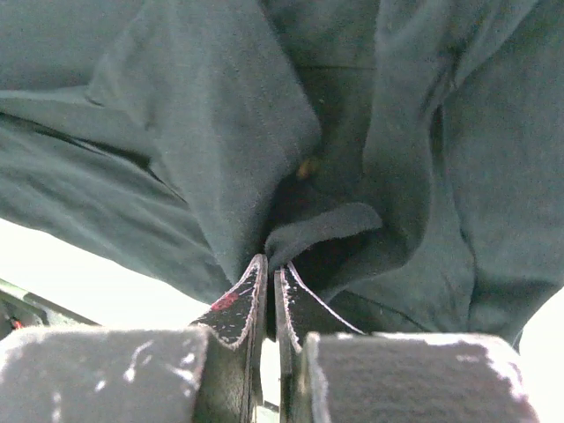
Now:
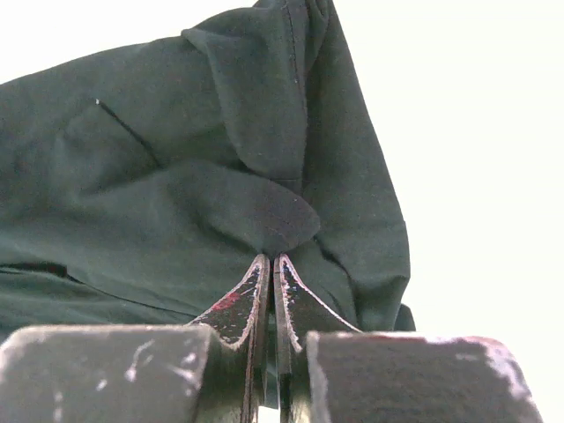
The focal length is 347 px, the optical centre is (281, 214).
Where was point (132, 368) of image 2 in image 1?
on the gripper
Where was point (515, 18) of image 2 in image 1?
out of view
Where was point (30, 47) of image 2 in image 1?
out of view
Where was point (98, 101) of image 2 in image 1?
out of view
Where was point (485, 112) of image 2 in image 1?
out of view
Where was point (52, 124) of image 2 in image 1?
out of view
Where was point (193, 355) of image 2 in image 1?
on the gripper
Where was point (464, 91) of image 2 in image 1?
out of view
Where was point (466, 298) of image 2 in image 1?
out of view
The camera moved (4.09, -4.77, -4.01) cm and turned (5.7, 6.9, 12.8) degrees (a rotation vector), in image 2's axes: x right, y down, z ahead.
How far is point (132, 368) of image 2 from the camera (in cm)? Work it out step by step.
Match in image 1: it moves with the camera, so can't triangulate
Depth ≈ 3.1 cm
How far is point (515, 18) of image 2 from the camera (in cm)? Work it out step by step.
Match in image 1: out of view, so can't triangulate
Depth ≈ 15.2 cm
